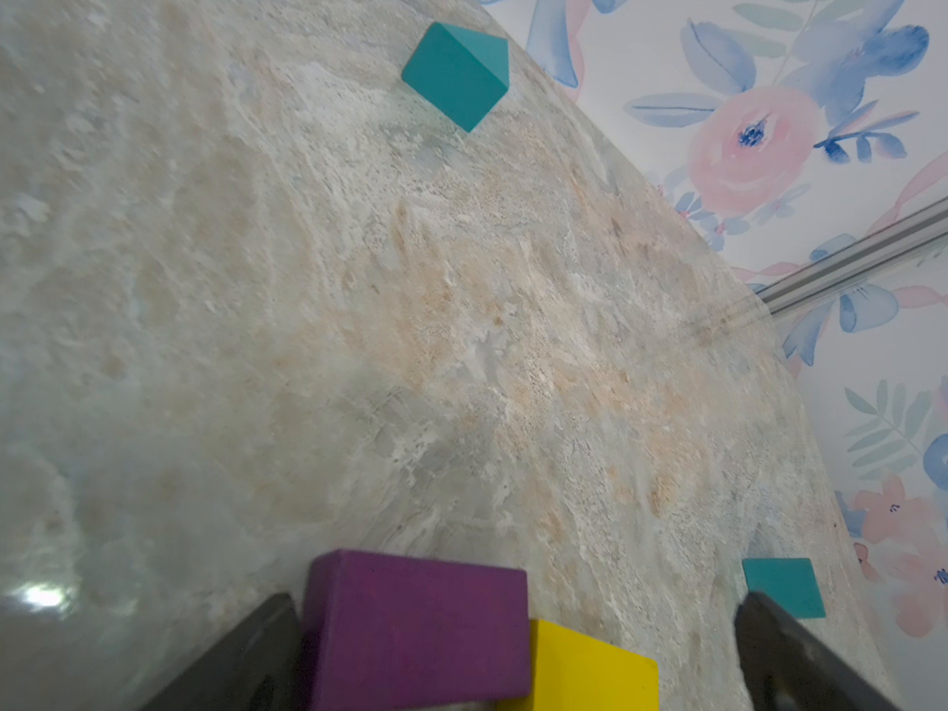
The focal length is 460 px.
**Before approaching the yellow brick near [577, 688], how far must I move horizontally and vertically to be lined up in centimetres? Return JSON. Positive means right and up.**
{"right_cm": 1.6, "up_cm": -5.4}

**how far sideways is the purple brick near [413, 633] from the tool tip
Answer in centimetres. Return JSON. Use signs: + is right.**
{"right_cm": -2.4}

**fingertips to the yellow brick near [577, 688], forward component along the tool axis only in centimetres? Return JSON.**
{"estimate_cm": 1.5}

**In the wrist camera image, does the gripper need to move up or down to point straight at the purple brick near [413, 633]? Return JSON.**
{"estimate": "down"}

